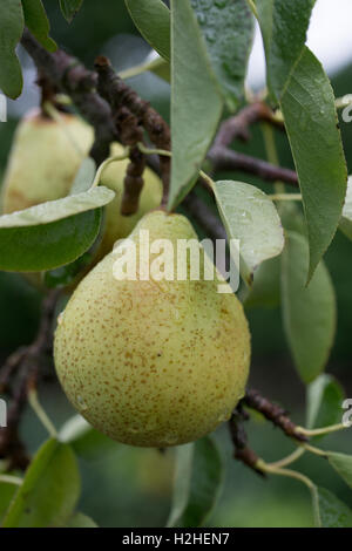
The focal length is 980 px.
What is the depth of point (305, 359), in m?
0.523
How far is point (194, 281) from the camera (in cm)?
37.6
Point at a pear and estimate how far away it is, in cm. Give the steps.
Position in the image: (153, 344)
Endpoints: (148, 215), (157, 444)
Size in the image = sqrt((157 - 148)**2 + (444 - 215)**2) = 229 px
Real size ~ 8.6 cm
Depth = focal length * real size / size in the image = 980 * 8.6 / 229 = 36.8 cm
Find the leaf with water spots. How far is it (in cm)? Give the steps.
Position in the image: (316, 151)
Endpoints: (306, 48), (311, 276)
Size in the image = sqrt((311 - 306)**2 + (276 - 48)**2) = 228 px
Real size ~ 8.2 cm
Depth = focal length * real size / size in the image = 980 * 8.2 / 228 = 35.2 cm
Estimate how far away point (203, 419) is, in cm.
37.2
